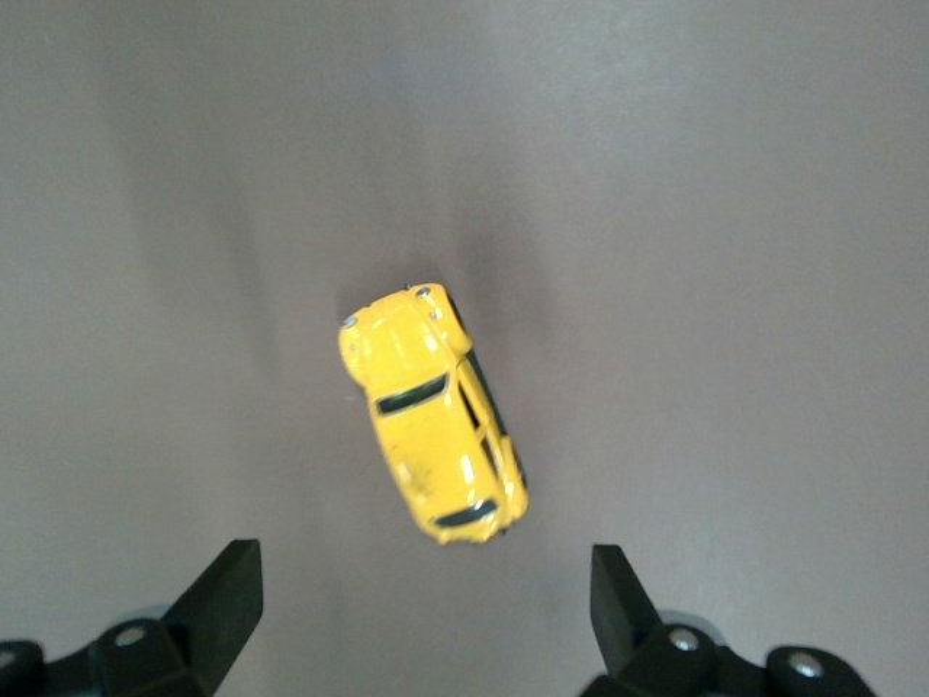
Tell me how far the end effector's fingertips are from the yellow beetle car. Roughly is fine.
Close to 2 in.
